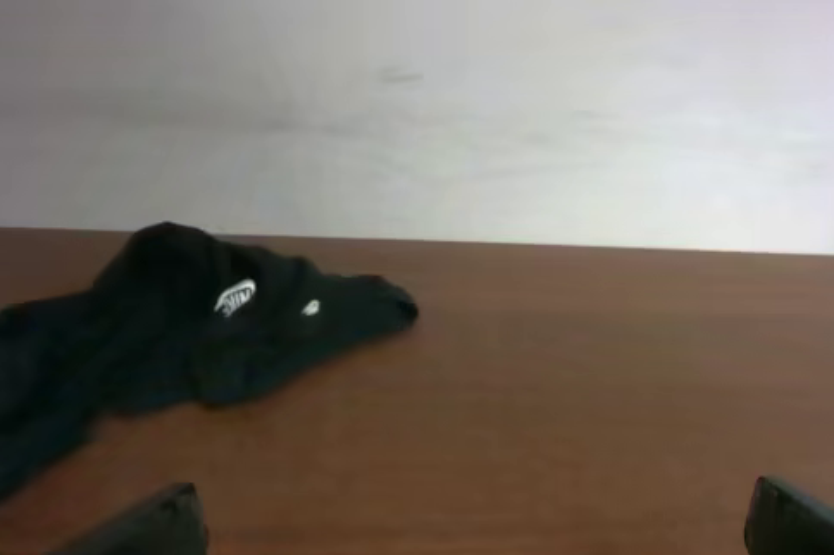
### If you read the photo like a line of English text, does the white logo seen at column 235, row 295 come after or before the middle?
before

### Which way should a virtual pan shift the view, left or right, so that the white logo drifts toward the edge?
right

